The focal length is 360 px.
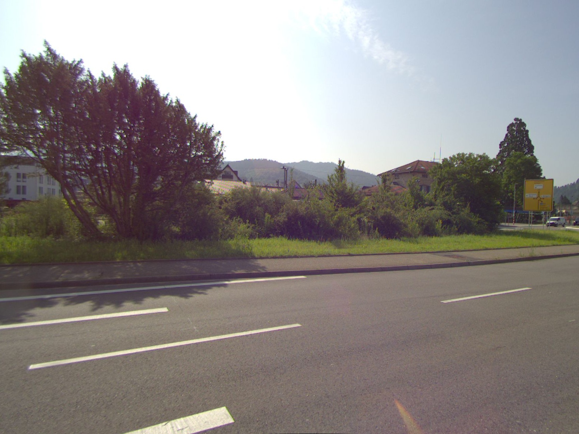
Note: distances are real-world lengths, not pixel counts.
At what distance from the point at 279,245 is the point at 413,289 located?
19.2 feet

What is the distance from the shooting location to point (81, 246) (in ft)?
35.5

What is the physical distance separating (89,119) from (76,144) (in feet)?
4.50

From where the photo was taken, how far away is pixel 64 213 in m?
14.0

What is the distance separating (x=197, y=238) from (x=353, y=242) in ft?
19.9

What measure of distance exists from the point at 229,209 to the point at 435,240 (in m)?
9.96

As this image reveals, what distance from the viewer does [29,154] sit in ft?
39.9

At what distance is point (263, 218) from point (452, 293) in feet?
34.4

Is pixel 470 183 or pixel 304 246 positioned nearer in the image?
pixel 304 246

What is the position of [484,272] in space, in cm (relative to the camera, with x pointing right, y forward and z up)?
(564, 996, -154)

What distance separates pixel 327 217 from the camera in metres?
16.1

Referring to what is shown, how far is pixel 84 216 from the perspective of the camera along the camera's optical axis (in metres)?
12.8

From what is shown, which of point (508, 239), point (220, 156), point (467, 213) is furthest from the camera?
point (467, 213)

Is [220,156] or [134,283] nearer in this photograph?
[134,283]

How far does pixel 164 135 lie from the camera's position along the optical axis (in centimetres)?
1229

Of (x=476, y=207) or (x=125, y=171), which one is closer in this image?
(x=125, y=171)

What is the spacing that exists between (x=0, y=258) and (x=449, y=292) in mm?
10450

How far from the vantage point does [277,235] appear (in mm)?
15117

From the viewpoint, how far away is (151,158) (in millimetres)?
11770

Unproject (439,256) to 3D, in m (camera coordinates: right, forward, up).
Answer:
(5.46, 12.61, -1.38)

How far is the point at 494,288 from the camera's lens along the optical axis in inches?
299

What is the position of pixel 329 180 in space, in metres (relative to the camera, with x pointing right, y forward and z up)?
(2.45, 21.36, 2.13)

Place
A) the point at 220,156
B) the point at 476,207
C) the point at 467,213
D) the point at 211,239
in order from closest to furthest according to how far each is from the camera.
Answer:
the point at 211,239 → the point at 220,156 → the point at 467,213 → the point at 476,207
